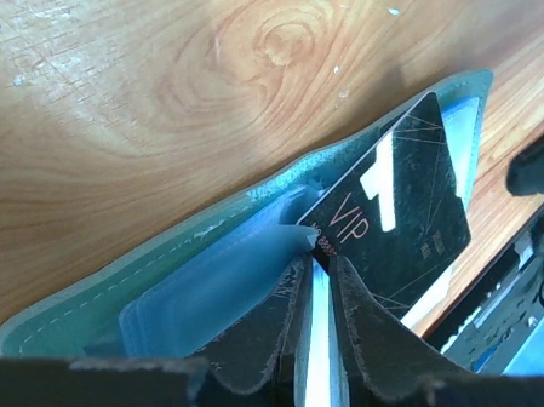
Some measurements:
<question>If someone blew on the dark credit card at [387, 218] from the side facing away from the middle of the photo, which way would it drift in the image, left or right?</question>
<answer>left</answer>
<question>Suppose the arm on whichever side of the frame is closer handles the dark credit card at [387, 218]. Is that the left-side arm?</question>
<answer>no</answer>
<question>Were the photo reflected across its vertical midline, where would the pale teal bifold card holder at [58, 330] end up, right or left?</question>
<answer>right</answer>
